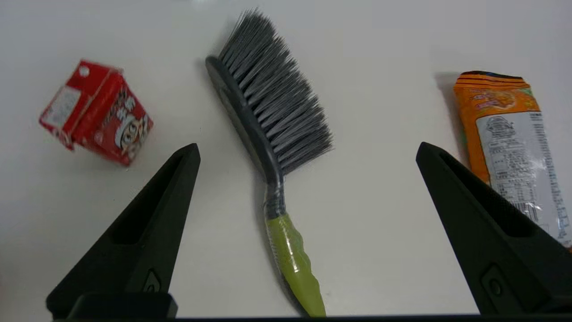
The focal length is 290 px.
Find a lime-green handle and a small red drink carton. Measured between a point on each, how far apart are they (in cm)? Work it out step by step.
Lime-green handle: at (293, 257), depth: about 24.8 cm
Small red drink carton: at (96, 118), depth: about 18.3 cm
Offset in the image plane: about 16.7 cm
Depth offset = 24.8 - 18.3 = 6.5 cm
Straight-line distance = sqrt(offset in the image plane^2 + depth offset^2) = sqrt(16.7^2 + 6.5^2) = 17.9 cm
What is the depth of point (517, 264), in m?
0.068
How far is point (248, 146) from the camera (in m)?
0.270
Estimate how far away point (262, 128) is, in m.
0.251
